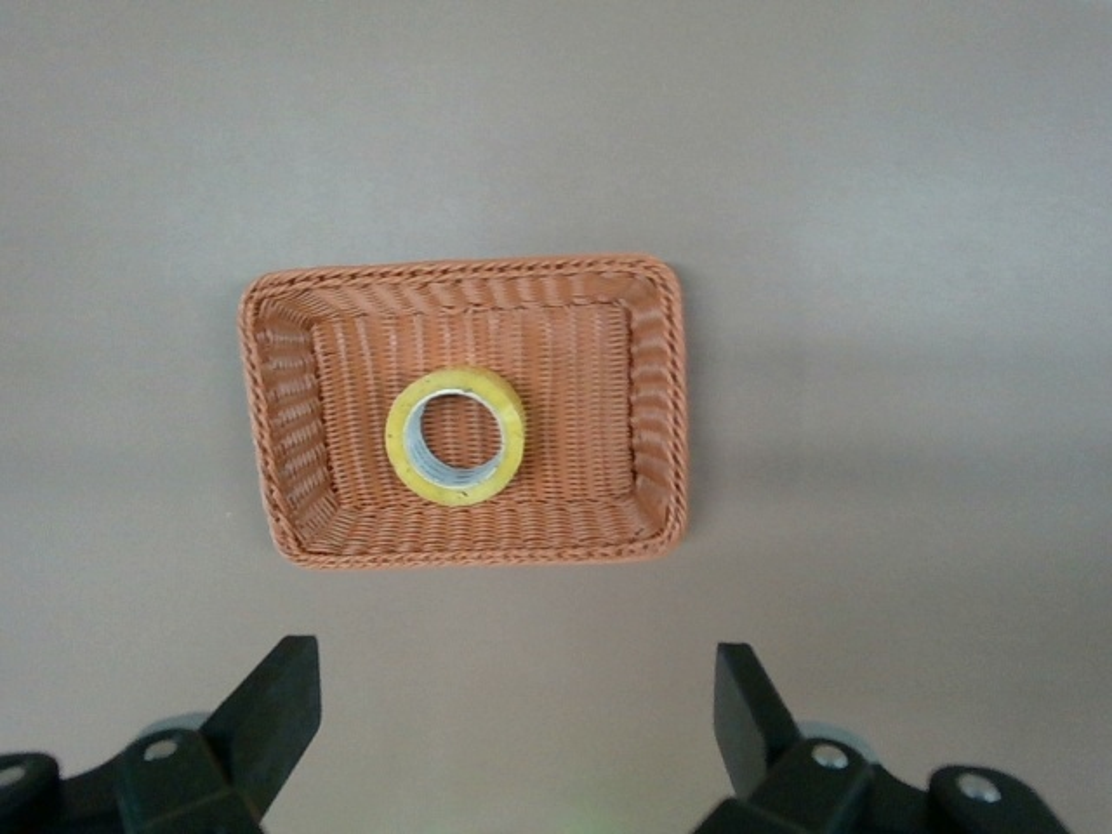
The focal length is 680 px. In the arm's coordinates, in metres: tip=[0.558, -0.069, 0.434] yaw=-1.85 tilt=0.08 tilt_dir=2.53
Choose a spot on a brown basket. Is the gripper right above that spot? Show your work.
Brown basket: pixel (581, 330)
Where the gripper would land: (562, 416)
Gap right in the image ≈ 0.017 m
Gap up in the image ≈ 0.074 m
Image right, in the arm's axes = (cos(yaw), sin(yaw)) = (cos(-1.85), sin(-1.85)) = (-0.276, -0.961)
Image up, in the arm's axes = (-sin(yaw), cos(yaw)) = (0.961, -0.276)
Move = gap right * image right + gap up * image up = 0.017 * (-0.276, -0.961) + 0.074 * (0.961, -0.276) = (0.066, -0.037) m
Goal = tip + move = (0.558, -0.069) + (0.066, -0.037) = (0.624, -0.106) m
Length of the move = sqrt(0.066^2 + (-0.037)^2) = 0.076 m
Lined up (within 0.02 m)? 0.076 >= 0.02, so no
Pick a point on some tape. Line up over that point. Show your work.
Tape: pixel (445, 485)
Where the gripper would land: (562, 416)
Gap right in the image ≈ -0.095 m
Gap up in the image ≈ -0.049 m
Image right, in the arm's axes = (cos(yaw), sin(yaw)) = (cos(-1.85), sin(-1.85)) = (-0.276, -0.961)
Image up, in the arm's axes = (-sin(yaw), cos(yaw)) = (0.961, -0.276)
Move = gap right * image right + gap up * image up = -0.095 * (-0.276, -0.961) + (-0.049) * (0.961, -0.276) = (-0.021, 0.105) m
Goal = tip + move = (0.558, -0.069) + (-0.021, 0.105) = (0.537, 0.036) m
Length of the move = sqrt((-0.021)^2 + 0.105^2) = 0.107 m
Lined up to begin with (within 0.02 m)? 0.107 >= 0.02, so no
